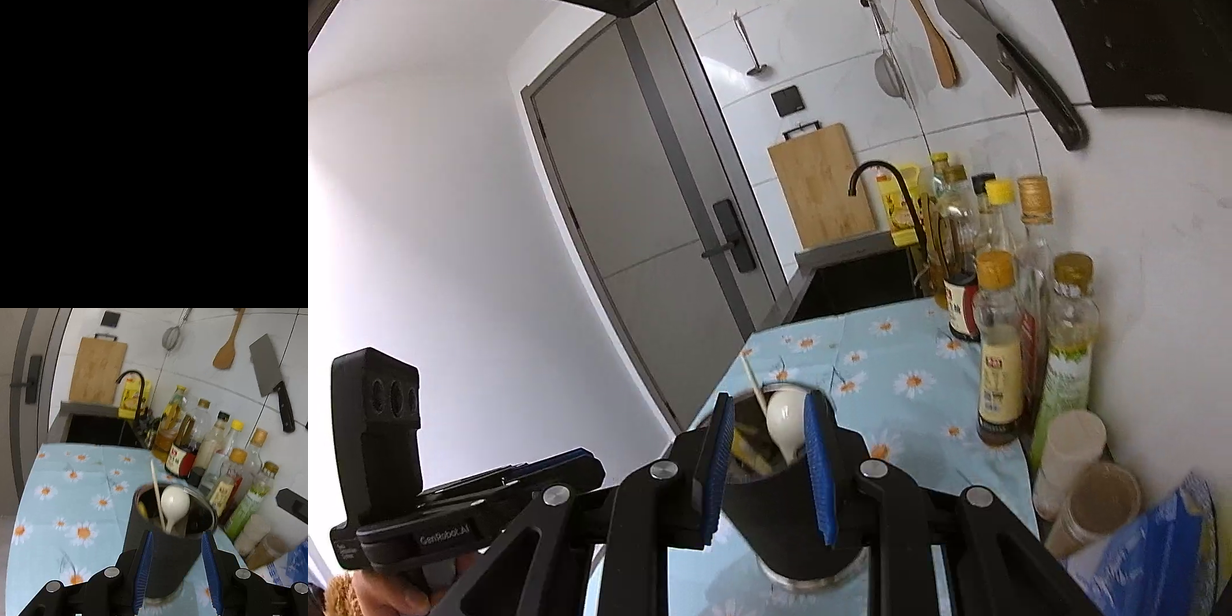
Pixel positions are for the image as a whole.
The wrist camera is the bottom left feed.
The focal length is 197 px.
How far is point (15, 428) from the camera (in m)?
0.822
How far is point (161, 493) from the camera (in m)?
0.265
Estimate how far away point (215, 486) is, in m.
0.440
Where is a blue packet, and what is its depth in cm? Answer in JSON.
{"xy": [305, 567], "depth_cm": 28.8}
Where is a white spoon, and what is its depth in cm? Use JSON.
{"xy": [175, 502], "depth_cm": 26.5}
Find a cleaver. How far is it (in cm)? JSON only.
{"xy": [272, 376], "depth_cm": 38.5}
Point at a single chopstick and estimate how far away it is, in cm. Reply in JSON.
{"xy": [158, 494], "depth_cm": 25.9}
